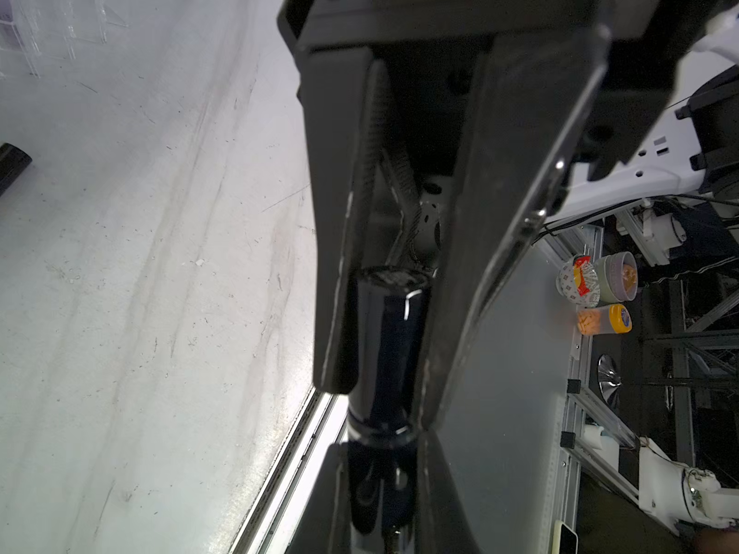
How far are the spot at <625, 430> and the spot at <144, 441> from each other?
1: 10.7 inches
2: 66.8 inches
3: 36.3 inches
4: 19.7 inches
3
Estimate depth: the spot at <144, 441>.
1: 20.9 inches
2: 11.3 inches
2
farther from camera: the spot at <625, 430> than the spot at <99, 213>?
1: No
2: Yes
2
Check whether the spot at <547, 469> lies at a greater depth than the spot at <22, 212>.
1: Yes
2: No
1
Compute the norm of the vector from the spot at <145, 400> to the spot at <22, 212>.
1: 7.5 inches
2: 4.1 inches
1
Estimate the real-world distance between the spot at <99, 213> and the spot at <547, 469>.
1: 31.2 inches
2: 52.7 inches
1
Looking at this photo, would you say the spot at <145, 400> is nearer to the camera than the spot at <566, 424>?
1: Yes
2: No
1
